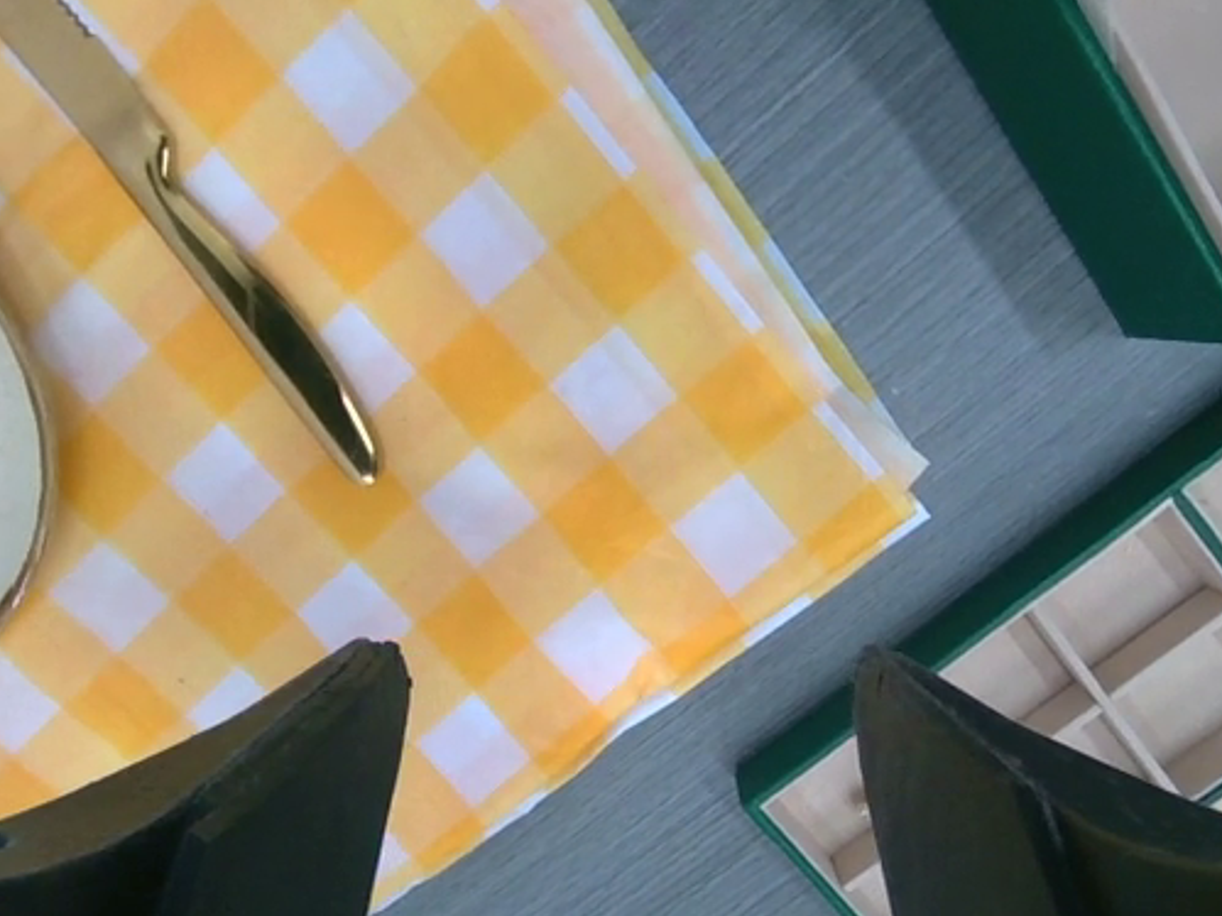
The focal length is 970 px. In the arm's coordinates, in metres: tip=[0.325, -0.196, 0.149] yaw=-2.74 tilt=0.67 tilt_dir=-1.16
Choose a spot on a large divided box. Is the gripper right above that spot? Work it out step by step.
Large divided box: pixel (1215, 630)
Where the gripper would land: (635, 521)
Error right in the picture ≈ 0.173 m
Error up in the picture ≈ -0.033 m
Picture right, in the arm's axes = (cos(yaw), sin(yaw)) = (cos(-2.74), sin(-2.74)) = (-0.920, -0.391)
Picture up, in the arm's axes = (-sin(yaw), cos(yaw)) = (0.391, -0.920)
Move = error right × picture right + error up × picture up = 0.173 × (-0.920, -0.391) + (-0.033) × (0.391, -0.920) = (-0.172, -0.037) m
Goal = tip + move = (0.325, -0.196) + (-0.172, -0.037) = (0.153, -0.233) m
Distance to move = √((-0.172)² + (-0.037)²) = 0.176 m
Lined up (within 0.02 m)? 0.176 ≥ 0.02, so no
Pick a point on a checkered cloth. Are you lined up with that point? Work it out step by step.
Checkered cloth: pixel (633, 466)
Where the gripper would land: (635, 521)
Error right in the picture ≈ 0.000 m
Error up in the picture ≈ 0.015 m
Picture right, in the arm's axes = (cos(yaw), sin(yaw)) = (cos(-2.74), sin(-2.74)) = (-0.920, -0.391)
Picture up, in the arm's axes = (-sin(yaw), cos(yaw)) = (0.391, -0.920)
Move = error right × picture right + error up × picture up = 0.000 × (-0.920, -0.391) + 0.015 × (0.391, -0.920) = (0.006, -0.014) m
Goal = tip + move = (0.325, -0.196) + (0.006, -0.014) = (0.331, -0.210) m
Distance to move = √(0.006² + (-0.014)²) = 0.015 m
Lined up (within 0.02 m)? 0.015 < 0.02, so yes
